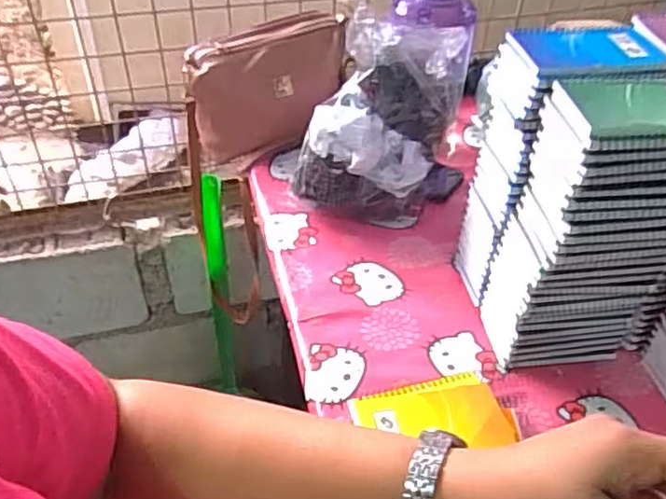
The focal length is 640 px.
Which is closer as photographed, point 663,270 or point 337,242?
point 663,270

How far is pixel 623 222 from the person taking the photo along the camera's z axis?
577mm

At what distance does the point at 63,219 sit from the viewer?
1.14 m

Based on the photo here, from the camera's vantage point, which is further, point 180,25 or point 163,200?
point 163,200

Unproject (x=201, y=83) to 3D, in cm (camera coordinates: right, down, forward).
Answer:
(-18.7, -22.9, 95.3)

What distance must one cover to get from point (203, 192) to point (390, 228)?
367 mm

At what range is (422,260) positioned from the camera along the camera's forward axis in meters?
0.83

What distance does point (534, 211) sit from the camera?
0.64m

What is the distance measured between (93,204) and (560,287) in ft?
2.77

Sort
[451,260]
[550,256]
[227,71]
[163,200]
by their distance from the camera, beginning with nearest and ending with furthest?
[550,256], [451,260], [227,71], [163,200]

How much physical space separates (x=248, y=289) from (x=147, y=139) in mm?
336

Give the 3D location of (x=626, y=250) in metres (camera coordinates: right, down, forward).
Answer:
(0.272, 0.004, 0.601)

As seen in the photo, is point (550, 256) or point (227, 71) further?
point (227, 71)

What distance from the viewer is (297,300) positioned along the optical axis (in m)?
0.77

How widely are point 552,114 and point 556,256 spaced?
0.411 ft

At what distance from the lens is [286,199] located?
0.88 metres

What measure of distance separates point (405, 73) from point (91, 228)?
0.65m

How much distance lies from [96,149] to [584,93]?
31.42 inches

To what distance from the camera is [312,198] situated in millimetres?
868

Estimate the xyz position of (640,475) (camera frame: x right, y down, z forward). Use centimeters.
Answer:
(13.6, 10.0, 27.1)

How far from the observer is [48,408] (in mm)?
296

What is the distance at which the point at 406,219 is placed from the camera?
0.89 m

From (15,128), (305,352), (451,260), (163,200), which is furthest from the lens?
(163,200)
